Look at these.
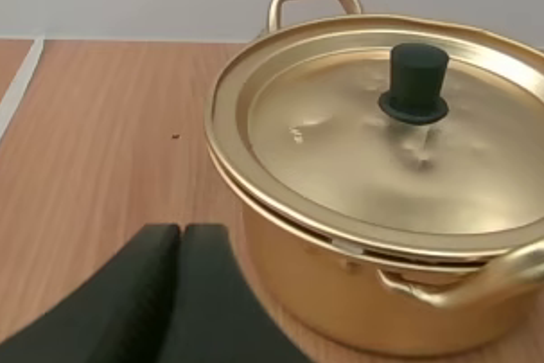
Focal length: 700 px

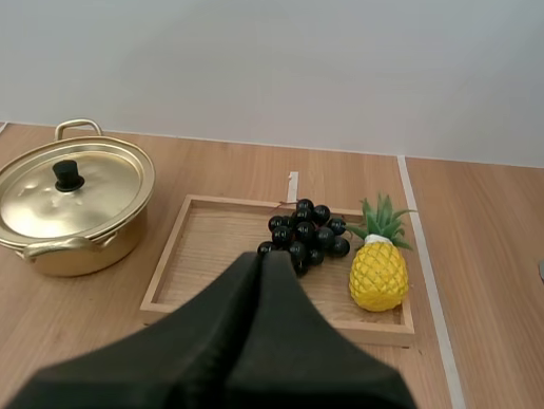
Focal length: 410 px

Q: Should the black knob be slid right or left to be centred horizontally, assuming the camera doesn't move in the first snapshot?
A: left
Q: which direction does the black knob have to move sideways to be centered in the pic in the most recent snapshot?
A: right
